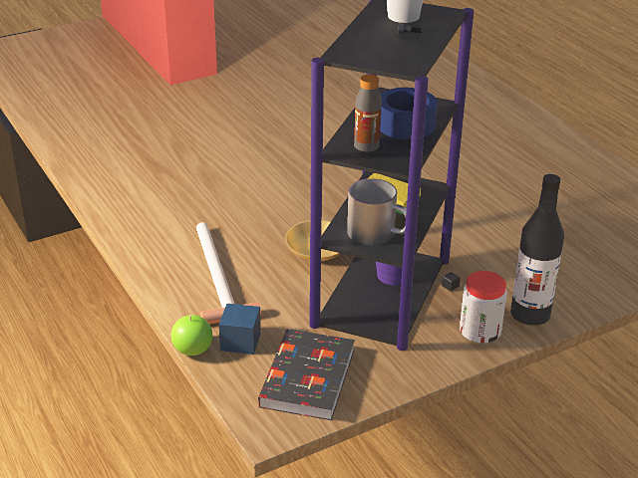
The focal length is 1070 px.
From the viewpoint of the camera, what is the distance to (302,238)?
7.302ft

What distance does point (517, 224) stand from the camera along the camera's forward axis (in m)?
2.294

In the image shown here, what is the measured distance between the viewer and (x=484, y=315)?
192.7cm

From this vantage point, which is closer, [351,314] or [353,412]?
[353,412]

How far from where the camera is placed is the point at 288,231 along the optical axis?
2205mm

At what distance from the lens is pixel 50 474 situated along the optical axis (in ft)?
8.895

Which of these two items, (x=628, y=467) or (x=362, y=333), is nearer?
(x=362, y=333)

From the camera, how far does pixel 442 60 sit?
2.953 metres

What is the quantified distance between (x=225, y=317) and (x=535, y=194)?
2.739ft

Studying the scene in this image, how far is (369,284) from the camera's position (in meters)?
2.103

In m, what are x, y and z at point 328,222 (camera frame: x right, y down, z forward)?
(0.020, -0.034, 2.236)

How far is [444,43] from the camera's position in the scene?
1.756 meters

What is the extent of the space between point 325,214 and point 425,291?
338 millimetres

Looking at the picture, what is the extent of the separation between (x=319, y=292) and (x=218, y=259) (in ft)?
0.916

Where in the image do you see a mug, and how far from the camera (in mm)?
[373, 216], 1867 mm

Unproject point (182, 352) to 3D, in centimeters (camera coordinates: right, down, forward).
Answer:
(-24.2, 20.1, 190.9)

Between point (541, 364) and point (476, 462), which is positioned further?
point (541, 364)

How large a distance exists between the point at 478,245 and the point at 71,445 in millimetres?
1243
